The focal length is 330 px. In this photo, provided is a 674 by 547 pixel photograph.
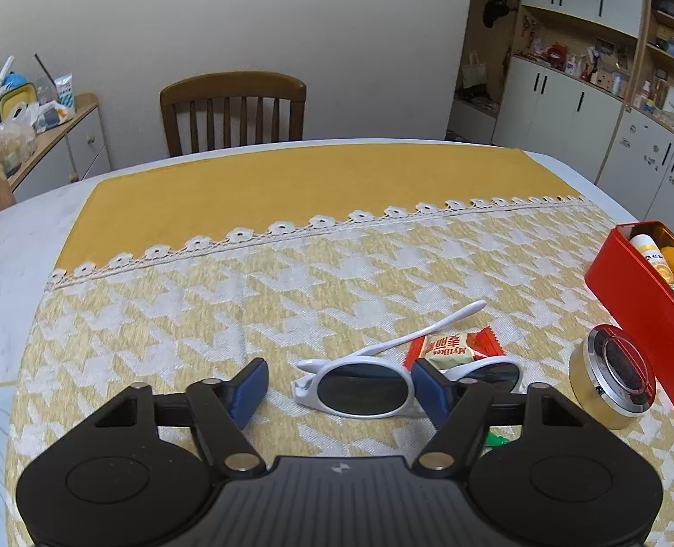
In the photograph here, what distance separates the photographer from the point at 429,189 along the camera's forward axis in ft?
1.119

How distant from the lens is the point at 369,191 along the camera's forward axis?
0.325 m

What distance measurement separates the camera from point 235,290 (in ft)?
0.705

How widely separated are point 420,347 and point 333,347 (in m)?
0.052

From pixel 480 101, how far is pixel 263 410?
3048 millimetres

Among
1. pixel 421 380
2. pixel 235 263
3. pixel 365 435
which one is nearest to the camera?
pixel 421 380

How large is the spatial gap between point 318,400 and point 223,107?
97.3cm

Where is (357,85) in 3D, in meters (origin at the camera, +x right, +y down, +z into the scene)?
(0.069, -0.646, 1.009)

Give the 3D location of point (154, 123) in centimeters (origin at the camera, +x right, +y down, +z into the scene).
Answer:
(-56.4, -46.8, 84.0)

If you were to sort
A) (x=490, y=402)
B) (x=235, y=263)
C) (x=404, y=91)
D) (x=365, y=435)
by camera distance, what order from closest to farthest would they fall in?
(x=490, y=402) < (x=365, y=435) < (x=235, y=263) < (x=404, y=91)

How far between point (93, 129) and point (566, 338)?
1073 millimetres

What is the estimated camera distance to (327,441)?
0.479 ft

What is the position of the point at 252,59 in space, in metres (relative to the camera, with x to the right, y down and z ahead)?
(-0.256, -0.651, 0.832)

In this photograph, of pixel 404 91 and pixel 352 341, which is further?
pixel 404 91

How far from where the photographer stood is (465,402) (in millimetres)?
83

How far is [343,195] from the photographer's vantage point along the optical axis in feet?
1.035

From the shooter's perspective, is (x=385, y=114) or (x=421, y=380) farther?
(x=385, y=114)

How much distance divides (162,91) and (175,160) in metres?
0.630

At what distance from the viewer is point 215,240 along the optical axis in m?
0.252

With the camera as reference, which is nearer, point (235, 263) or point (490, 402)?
point (490, 402)

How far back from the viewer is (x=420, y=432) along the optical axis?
0.151 meters

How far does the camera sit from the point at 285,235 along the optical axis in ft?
0.862

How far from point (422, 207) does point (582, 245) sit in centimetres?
19.9
